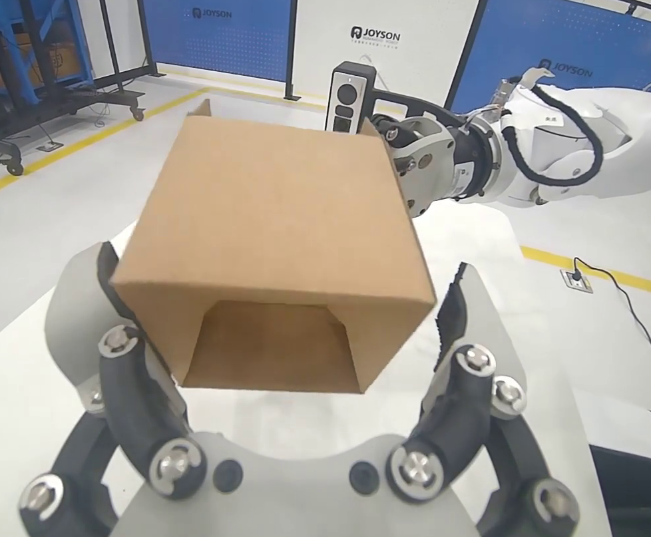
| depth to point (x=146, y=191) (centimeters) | 153.6 |
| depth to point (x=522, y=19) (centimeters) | 217.1 |
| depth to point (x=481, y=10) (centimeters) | 217.1 |
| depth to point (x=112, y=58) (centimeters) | 234.5 |
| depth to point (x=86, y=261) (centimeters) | 9.0 |
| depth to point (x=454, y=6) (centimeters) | 219.6 |
